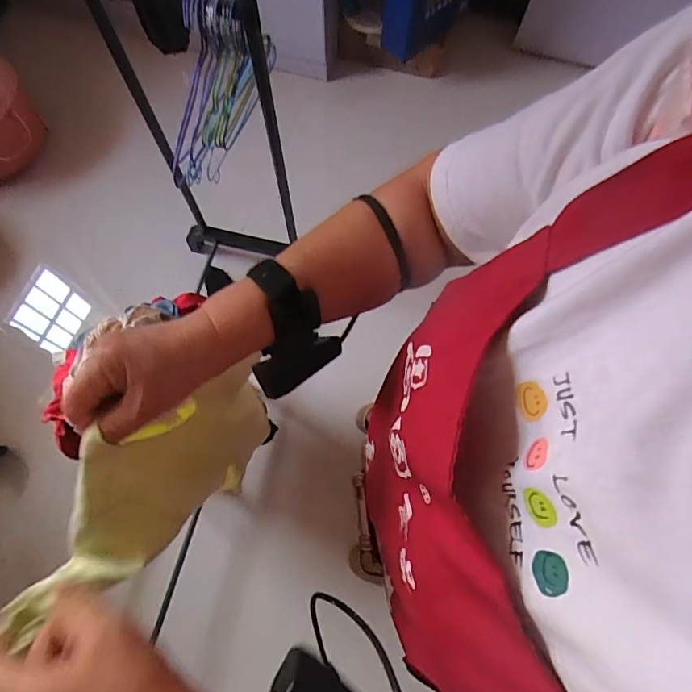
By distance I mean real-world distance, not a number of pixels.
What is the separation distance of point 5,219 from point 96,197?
31.8cm

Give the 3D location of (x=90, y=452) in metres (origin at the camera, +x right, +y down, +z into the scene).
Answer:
(-0.162, 0.066, 0.289)

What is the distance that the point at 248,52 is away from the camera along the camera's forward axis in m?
0.78

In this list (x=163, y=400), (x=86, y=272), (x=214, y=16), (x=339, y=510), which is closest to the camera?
(x=163, y=400)

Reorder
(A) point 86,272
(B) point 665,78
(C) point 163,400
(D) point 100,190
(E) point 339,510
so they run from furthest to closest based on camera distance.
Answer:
(A) point 86,272 > (D) point 100,190 > (E) point 339,510 > (C) point 163,400 > (B) point 665,78

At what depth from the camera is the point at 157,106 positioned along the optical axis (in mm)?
925

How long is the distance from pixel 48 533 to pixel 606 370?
1.60 meters

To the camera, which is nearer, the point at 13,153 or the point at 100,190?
the point at 13,153

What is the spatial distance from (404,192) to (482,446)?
7.74 inches

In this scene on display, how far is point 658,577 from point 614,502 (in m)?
0.02

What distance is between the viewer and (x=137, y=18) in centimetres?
70.5

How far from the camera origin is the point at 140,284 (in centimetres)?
213.3

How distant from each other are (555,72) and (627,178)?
7.995 ft

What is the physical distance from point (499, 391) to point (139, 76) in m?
0.97

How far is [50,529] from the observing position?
1.35 metres

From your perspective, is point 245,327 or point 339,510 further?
point 339,510

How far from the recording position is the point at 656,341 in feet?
0.54

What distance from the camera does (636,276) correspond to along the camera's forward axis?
0.567 ft

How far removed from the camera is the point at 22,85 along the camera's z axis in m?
1.47

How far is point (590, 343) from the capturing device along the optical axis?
0.625 feet

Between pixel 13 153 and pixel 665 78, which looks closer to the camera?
pixel 665 78

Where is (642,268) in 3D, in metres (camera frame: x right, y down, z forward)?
(0.107, -0.029, 0.171)

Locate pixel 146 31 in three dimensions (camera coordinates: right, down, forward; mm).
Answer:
(-339, -535, 728)
